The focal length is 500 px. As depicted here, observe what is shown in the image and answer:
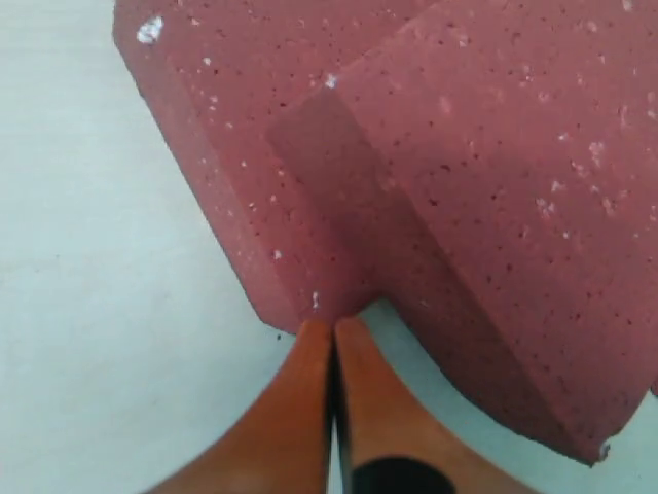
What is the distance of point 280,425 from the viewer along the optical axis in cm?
7.4

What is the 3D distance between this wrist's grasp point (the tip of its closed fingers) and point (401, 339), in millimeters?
117

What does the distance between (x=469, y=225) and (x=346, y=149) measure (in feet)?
0.110

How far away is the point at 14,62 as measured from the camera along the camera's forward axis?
0.178m

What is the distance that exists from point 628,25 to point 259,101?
11.1 centimetres

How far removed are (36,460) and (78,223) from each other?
3.12 inches

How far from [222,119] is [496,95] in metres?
0.075

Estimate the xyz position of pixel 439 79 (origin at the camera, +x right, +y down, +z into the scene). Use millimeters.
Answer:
(26, -33, 118)

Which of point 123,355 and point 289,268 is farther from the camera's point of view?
point 123,355

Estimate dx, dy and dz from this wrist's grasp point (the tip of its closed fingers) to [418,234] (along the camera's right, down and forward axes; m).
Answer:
(0.020, -0.029, 0.000)

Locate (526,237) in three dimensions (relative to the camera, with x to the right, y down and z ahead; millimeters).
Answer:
(49, 3, 124)

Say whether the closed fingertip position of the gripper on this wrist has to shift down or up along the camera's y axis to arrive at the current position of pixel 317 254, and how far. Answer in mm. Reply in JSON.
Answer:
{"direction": "up", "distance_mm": 22}

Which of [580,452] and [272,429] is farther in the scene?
[580,452]

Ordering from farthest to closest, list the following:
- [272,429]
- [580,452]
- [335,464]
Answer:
[580,452] > [335,464] > [272,429]

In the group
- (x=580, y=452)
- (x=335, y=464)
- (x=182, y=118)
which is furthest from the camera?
(x=182, y=118)

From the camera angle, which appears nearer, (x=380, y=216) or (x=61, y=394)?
(x=380, y=216)

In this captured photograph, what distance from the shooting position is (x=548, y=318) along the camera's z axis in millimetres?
124

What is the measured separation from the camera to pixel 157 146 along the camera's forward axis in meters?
0.195

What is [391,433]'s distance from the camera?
0.234ft

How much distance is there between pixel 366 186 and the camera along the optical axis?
0.409ft

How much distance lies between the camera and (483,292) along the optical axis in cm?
11.7

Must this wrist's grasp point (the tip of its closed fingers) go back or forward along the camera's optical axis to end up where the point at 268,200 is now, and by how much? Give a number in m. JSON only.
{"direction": "forward", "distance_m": 0.030}

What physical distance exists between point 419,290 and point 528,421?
4.5 cm

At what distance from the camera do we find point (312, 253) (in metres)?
0.153

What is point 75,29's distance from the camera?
0.615 ft

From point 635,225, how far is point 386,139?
3.15 inches

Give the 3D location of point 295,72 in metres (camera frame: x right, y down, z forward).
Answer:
(-0.010, -0.047, 0.157)
